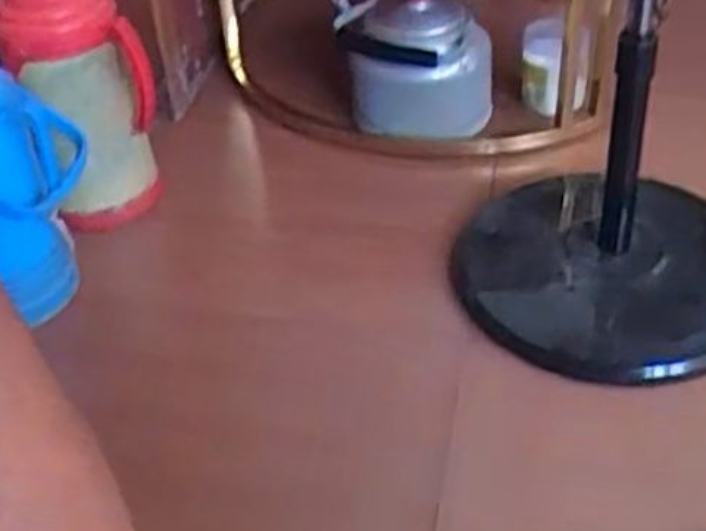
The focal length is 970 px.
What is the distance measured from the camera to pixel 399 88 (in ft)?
4.488

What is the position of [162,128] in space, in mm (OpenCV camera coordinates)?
(-281, -203, 1442)

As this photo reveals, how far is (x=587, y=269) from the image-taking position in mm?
1155

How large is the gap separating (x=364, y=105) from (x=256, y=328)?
1.484 ft

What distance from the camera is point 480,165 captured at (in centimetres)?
137.4

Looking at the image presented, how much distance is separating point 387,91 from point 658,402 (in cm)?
59.5

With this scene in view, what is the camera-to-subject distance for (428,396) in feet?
3.528

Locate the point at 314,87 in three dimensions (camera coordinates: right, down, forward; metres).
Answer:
(-0.057, -0.259, 1.406)

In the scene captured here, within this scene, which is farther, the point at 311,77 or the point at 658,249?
the point at 311,77

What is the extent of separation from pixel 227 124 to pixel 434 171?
0.347m

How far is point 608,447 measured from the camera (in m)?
1.037

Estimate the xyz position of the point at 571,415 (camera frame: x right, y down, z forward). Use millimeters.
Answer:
(237, 162, 1055)

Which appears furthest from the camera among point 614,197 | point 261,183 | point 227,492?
point 261,183

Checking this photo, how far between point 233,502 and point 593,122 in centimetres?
72.1

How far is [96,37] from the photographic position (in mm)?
1132

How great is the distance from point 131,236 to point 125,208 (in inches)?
1.80

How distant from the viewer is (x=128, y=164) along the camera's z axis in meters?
1.230

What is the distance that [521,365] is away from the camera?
1081 millimetres

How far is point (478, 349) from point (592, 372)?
128 mm

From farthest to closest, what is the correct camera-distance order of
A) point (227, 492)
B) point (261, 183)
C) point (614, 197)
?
point (261, 183) > point (614, 197) > point (227, 492)

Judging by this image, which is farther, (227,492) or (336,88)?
(336,88)

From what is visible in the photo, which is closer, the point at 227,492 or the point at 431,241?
the point at 227,492

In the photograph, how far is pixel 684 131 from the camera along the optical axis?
4.783 ft
